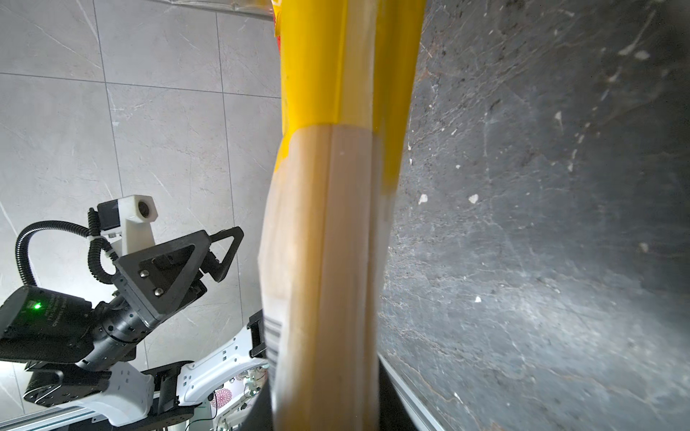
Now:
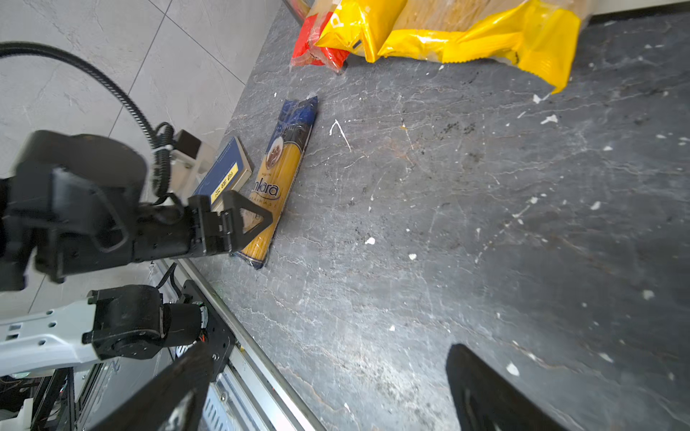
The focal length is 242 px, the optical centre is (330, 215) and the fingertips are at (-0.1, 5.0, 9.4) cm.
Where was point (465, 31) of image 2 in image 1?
out of view
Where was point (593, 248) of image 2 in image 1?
out of view
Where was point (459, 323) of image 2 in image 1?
[570, 276]
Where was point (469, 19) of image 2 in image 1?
out of view
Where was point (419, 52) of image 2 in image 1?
out of view
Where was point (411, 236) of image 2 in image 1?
[464, 172]
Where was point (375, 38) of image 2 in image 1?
out of view
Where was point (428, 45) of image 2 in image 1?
out of view
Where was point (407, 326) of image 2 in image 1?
[495, 293]
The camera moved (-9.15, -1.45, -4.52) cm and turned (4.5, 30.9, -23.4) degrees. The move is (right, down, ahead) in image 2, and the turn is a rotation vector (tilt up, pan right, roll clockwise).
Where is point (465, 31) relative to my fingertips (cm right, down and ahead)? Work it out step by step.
Same point in image 1: out of view, so can't triangulate
Estimated depth ≈ 17.4 cm
Right of the camera ≈ 9.8 cm
Down from the camera ≈ -12.4 cm
Offset = (right, down, depth) - fingertips = (9.8, -12.4, 17.4) - (-0.1, 5.0, 9.4) = (9.9, -17.4, 8.0) cm
Between the fingers? no
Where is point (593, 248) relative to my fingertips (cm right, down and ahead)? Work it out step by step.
Same point in image 1: out of view, so can't triangulate
Estimated depth ≈ 18.0 cm
Right of the camera ≈ 19.6 cm
Down from the camera ≈ 2.3 cm
Offset = (right, down, depth) - fingertips = (19.6, 2.3, 18.0) - (-0.1, 5.0, 9.4) = (19.7, -2.7, 8.6) cm
Between the fingers? no
